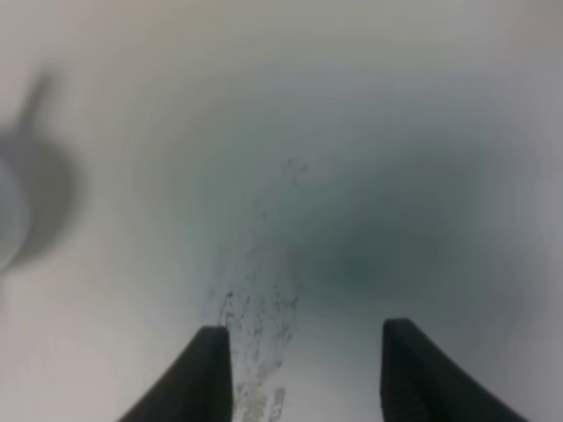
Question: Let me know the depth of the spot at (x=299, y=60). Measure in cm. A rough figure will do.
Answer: 29 centimeters

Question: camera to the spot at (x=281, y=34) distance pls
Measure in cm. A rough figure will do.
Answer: 29 centimeters

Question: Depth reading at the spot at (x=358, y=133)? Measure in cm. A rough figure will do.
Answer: 29 centimeters

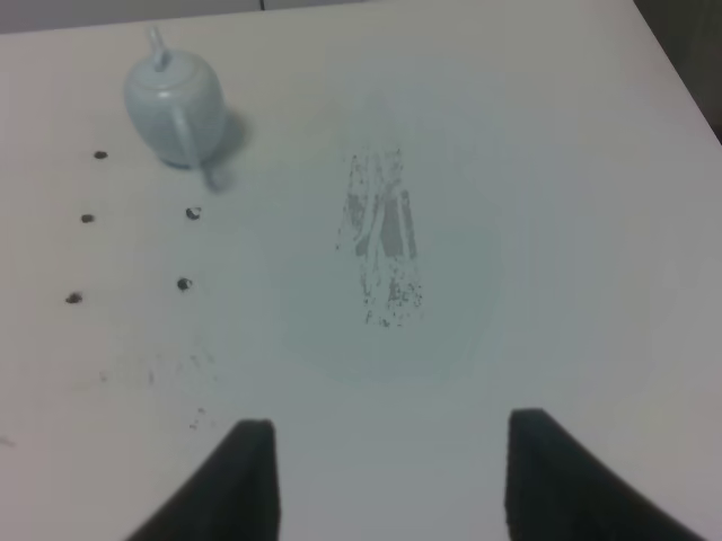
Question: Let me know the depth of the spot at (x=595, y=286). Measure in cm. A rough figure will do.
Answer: 44 centimeters

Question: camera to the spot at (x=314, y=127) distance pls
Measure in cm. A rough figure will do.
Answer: 56 centimeters

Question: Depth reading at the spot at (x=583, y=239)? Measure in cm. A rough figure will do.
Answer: 47 centimeters

